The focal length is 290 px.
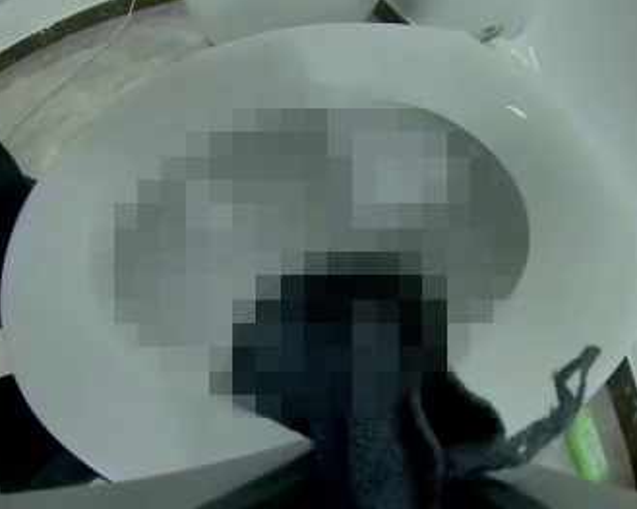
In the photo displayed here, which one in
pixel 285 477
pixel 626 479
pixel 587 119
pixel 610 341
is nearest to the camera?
pixel 285 477

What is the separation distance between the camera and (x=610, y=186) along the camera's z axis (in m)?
0.188

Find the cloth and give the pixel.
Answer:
(374,438)

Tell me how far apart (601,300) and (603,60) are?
25.0cm

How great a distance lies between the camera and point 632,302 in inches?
5.56

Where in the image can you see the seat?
(74, 312)

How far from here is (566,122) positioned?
21.4cm

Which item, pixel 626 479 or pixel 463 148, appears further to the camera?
pixel 626 479

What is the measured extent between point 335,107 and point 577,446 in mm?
802

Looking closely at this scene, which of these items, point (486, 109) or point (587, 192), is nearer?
point (587, 192)

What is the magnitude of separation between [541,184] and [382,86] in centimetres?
16.6

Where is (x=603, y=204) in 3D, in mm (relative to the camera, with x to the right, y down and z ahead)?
(237, -53, 179)

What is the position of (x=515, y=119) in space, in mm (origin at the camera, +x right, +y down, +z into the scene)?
(172, -130, 221)

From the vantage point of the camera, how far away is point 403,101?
0.251m

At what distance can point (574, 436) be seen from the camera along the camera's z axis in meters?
0.420

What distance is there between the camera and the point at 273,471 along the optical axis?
71mm

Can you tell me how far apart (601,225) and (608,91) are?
0.153m

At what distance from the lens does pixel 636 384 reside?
40.1cm

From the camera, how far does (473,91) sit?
0.234 m
